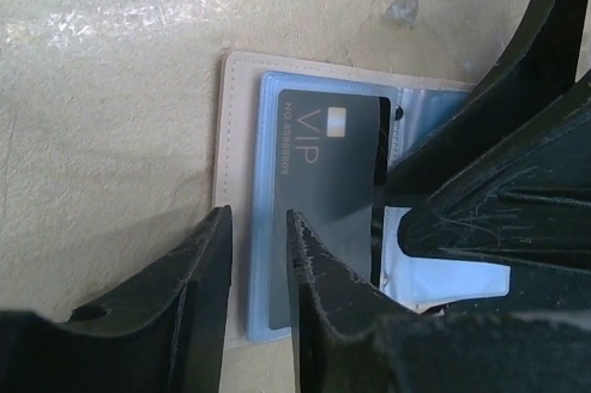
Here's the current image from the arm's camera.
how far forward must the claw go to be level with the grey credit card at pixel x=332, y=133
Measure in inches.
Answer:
1.5 inches
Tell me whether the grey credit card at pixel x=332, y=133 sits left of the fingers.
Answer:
No
